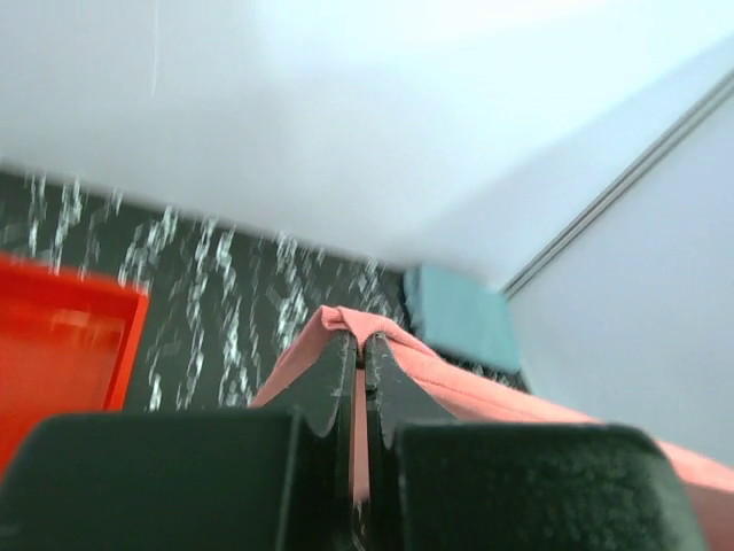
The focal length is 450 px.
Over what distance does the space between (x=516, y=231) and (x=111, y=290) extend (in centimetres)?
88.1

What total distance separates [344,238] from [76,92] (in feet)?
1.817

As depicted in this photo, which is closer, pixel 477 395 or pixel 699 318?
pixel 477 395

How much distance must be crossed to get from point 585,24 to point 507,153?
0.254m

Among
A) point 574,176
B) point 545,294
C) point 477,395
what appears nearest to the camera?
point 477,395

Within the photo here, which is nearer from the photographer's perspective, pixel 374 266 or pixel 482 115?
pixel 482 115

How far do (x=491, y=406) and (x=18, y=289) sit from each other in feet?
2.152

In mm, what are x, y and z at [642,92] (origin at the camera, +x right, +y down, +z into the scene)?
(536, -366, 864)

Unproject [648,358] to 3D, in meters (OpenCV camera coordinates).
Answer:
(0.573, 0.162, 0.907)

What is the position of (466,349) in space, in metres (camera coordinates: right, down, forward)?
(0.213, 0.153, 0.978)

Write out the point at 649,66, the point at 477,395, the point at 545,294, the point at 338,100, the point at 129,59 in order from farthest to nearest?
1. the point at 545,294
2. the point at 649,66
3. the point at 338,100
4. the point at 129,59
5. the point at 477,395

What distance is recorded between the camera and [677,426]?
0.838 m

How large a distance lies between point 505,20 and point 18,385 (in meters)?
0.863

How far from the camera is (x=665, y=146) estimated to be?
0.949 m

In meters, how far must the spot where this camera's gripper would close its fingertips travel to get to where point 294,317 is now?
0.704

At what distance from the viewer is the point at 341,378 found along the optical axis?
3.81 inches

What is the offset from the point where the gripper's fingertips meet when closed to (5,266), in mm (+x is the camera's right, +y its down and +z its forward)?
(-458, -35, 410)

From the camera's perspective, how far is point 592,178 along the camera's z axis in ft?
3.323

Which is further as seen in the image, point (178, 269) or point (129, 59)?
point (178, 269)

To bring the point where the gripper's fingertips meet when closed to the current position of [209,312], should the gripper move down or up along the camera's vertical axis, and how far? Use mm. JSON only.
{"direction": "down", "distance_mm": 36}

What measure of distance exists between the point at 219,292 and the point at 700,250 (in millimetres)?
920

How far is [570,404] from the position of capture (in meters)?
1.034

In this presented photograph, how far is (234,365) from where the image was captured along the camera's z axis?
710 millimetres

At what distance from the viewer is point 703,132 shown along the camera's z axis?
90.7 cm

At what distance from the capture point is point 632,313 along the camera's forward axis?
95.7 cm

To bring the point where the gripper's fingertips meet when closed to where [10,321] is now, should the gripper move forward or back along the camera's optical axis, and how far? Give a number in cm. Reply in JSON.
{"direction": "forward", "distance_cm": 43.1}

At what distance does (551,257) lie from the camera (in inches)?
45.62
